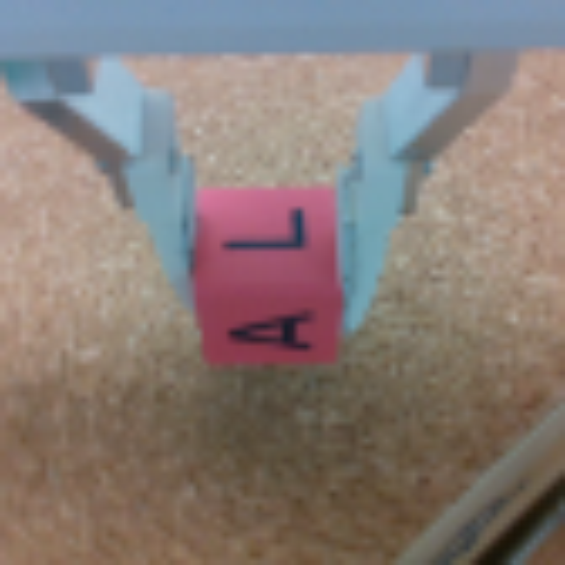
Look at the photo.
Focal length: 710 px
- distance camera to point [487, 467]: 200 mm
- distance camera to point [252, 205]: 181 mm
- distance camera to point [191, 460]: 203 mm
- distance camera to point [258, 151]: 279 mm
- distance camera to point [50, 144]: 284 mm
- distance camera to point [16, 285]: 241 mm
